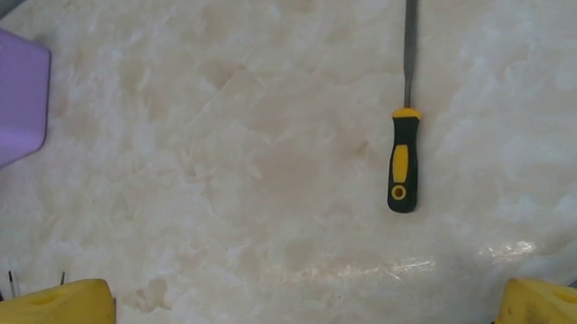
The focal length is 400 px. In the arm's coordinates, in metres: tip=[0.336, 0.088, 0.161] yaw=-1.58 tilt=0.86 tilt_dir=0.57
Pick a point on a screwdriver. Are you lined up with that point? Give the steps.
Screwdriver: pixel (405, 140)
Spot straight below the gripper: (450, 267)
Error right in the picture ≈ -0.017 m
Error up in the picture ≈ 0.072 m
Picture right, in the arm's axes = (cos(yaw), sin(yaw)) = (cos(-1.58), sin(-1.58)) = (-0.009, -1.000)
Picture up, in the arm's axes = (-sin(yaw), cos(yaw)) = (1.000, -0.009)
Move = error right · picture right + error up · picture up = -0.017 · (-0.009, -1.000) + 0.072 · (1.000, -0.009) = (0.072, 0.016) m
Target = tip + move = (0.336, 0.088) + (0.072, 0.016) = (0.408, 0.104) m
Length of the move = √(0.072² + 0.016²) = 0.074 m
Lined up (within 0.02 m)? 0.074 ≥ 0.02, so no
